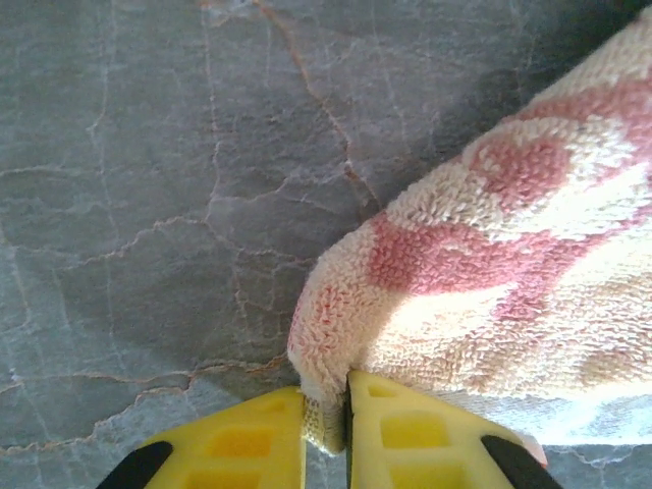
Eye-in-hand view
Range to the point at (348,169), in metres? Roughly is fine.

Approx. 0.08 m.

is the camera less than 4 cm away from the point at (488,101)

No.

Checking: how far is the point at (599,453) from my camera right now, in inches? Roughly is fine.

Approx. 4 in.

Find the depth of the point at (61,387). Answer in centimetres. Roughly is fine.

Approx. 9 cm.

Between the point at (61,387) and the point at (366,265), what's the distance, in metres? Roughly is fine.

Approx. 0.07 m.

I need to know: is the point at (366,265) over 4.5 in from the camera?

No.

